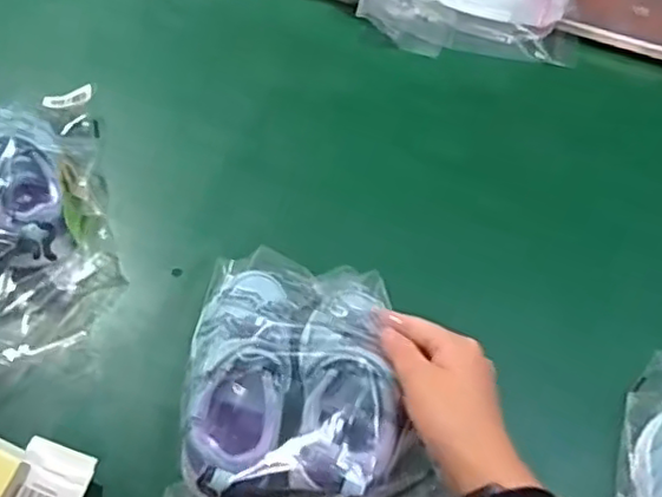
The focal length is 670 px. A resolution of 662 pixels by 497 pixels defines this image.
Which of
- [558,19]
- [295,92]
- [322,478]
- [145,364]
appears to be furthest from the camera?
[558,19]

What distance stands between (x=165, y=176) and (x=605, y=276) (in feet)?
1.401

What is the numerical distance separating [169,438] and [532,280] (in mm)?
377

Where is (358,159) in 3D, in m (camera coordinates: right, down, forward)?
(0.023, -0.095, 0.743)

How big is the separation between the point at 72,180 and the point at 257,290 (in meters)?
0.201

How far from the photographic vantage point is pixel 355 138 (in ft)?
2.486

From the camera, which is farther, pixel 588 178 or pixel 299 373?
pixel 588 178

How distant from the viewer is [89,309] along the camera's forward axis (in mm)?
545

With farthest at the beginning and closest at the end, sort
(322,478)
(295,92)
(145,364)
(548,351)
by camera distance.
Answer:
(295,92) → (548,351) → (145,364) → (322,478)

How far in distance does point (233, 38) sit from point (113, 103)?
17.8 cm

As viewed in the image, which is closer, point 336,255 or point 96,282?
point 96,282

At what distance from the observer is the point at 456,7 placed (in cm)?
83.9

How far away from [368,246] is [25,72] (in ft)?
1.349

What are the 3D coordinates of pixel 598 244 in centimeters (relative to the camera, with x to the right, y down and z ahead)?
(24.9, -0.5, 73.5)

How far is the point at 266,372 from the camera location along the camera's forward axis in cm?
47.2

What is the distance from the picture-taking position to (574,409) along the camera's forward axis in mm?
609

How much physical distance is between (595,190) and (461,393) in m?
0.380

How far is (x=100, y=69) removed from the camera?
0.726m

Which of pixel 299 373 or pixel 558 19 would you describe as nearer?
pixel 299 373

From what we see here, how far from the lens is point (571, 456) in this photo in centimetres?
58.3

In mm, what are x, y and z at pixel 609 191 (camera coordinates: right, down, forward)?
(272, -59, 771)

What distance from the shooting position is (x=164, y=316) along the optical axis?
0.559m

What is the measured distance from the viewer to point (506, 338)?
64.2cm
